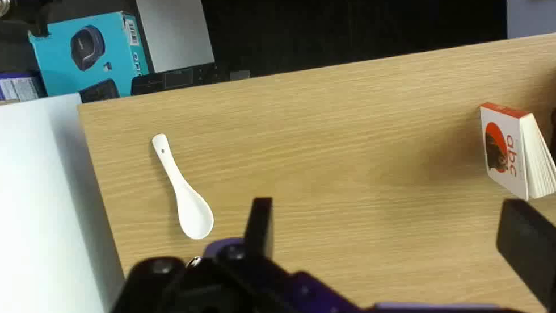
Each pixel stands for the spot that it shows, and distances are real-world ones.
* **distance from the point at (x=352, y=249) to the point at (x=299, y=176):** 12.4cm
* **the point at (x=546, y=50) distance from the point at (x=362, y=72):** 21.6cm
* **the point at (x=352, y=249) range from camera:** 55.6cm
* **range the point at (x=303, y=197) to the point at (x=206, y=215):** 13.1cm
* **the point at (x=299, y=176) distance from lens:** 54.0cm
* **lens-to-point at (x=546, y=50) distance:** 47.0cm
